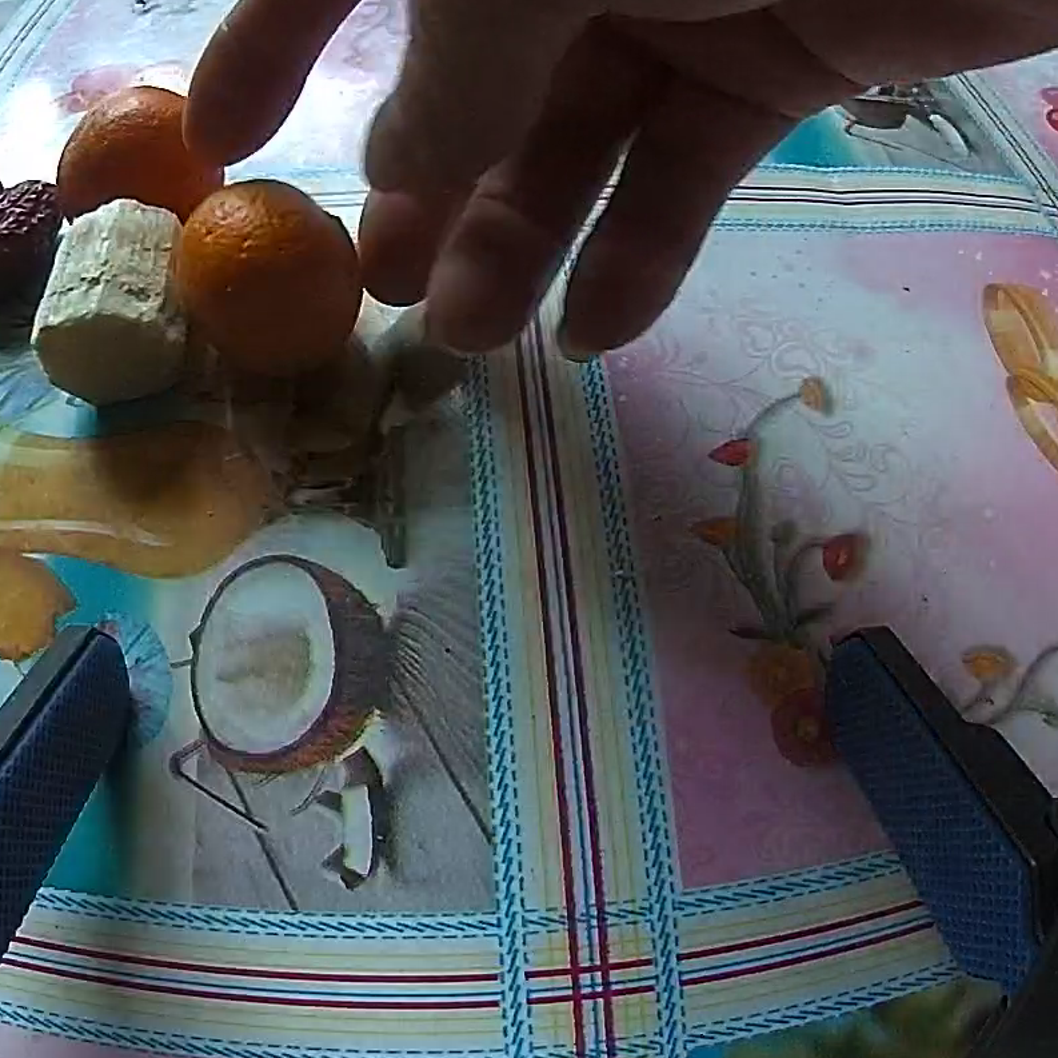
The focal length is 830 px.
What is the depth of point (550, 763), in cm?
10.5
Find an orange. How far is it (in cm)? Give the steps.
Position in the image: (271, 292)
Edges: (268, 180), (268, 374)
Apparent size = 374 - 180 = 194 px
Physical size ~ 3.1 cm
Distance from the camera = focal length * physical size / apparent size = 830 * 3.1 / 194 = 13.3 cm
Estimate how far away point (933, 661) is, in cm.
11.1
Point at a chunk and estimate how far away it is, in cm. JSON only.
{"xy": [108, 334], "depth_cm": 12.4}
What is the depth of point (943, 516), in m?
0.125
